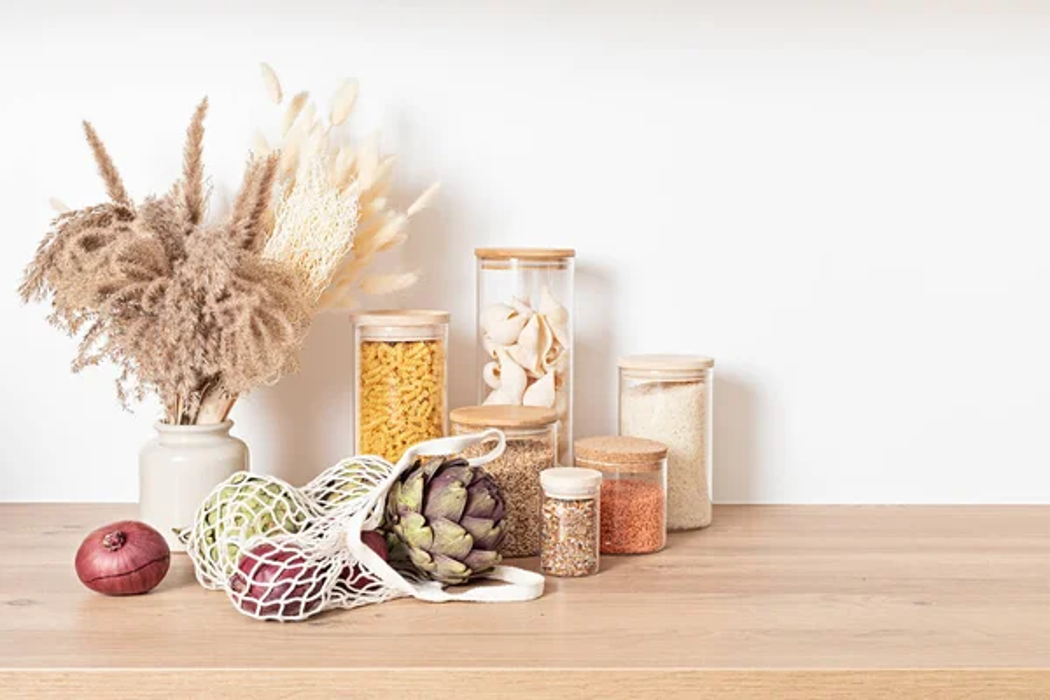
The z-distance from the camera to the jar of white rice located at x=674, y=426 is 5 ft.
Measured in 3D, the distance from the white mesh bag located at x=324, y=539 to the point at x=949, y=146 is 3 ft.
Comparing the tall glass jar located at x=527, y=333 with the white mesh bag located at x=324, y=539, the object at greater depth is the tall glass jar.
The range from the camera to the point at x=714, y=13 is 5 ft.
